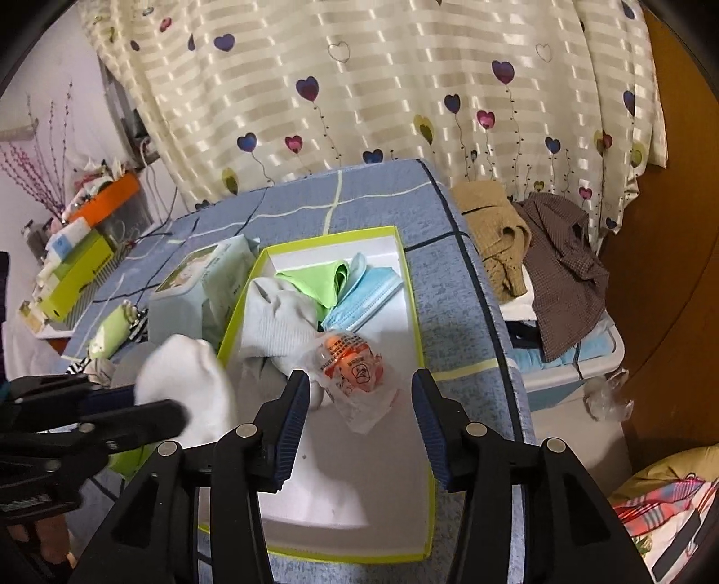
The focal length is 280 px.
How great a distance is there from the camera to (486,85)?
434 millimetres

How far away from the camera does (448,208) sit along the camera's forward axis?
32.2 centimetres

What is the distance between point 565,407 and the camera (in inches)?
27.43

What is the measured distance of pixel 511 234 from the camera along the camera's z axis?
1.324 feet

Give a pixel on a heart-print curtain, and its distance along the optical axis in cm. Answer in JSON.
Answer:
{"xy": [359, 90], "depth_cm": 45.2}

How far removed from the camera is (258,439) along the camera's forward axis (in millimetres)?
72

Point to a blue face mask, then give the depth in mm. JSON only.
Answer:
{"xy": [364, 292], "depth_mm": 224}

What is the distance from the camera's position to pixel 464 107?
0.458 metres

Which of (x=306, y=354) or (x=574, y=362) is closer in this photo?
(x=306, y=354)

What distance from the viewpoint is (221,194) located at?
2.012 feet

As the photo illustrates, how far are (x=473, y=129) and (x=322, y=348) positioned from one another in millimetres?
620

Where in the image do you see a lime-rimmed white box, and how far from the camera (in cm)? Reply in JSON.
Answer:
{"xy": [406, 278], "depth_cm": 22.6}

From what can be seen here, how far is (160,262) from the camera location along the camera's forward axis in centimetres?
44.1

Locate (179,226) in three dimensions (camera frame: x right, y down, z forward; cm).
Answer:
(-44.2, -19.4, 55.9)

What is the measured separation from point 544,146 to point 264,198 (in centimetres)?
71.3

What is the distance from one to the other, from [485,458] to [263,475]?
6.2 centimetres

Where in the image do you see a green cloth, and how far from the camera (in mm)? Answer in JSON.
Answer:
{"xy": [319, 283], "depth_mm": 216}

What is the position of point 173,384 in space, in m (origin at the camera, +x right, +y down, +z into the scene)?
(-0.081, 0.035, 0.099)

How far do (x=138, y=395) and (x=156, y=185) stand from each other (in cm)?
89.4

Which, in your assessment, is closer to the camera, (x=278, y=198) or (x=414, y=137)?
(x=278, y=198)

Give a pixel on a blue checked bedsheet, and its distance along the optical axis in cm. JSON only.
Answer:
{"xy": [449, 287], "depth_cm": 23.6}

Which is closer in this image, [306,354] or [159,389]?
[159,389]

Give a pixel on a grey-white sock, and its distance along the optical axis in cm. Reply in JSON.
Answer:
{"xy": [278, 319], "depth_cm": 17.0}
